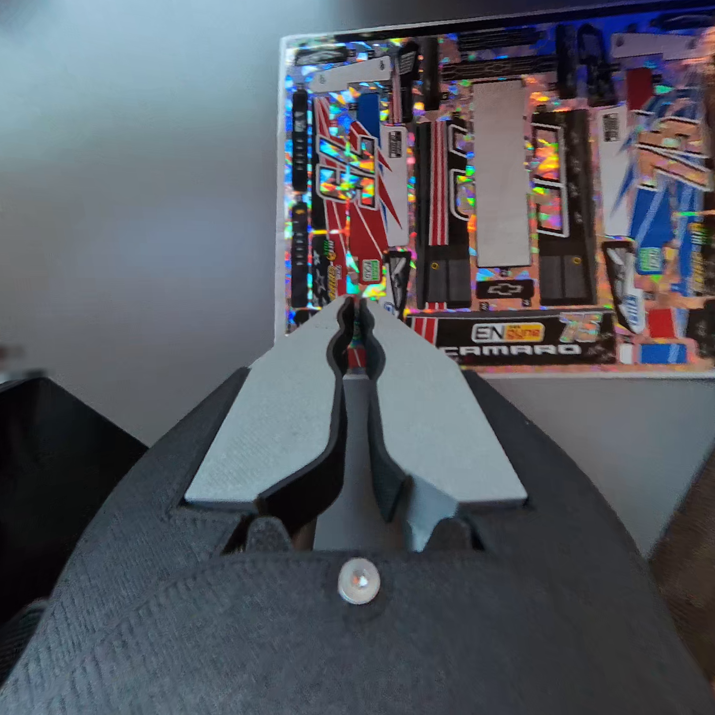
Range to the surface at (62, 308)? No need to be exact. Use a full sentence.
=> By my estimate, the surface at (62, 308) is 17 cm from the camera.
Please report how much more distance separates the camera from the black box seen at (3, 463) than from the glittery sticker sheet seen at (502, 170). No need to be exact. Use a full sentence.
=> The additional distance from the camera to the black box seen at (3, 463), beyond the glittery sticker sheet seen at (502, 170), is 4 cm.
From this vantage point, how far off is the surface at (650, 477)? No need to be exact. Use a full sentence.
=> The estimated depth of the surface at (650, 477) from the camera is 14 cm.
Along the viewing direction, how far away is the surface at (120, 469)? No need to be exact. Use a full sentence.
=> In camera coordinates, the surface at (120, 469) has a depth of 18 cm.
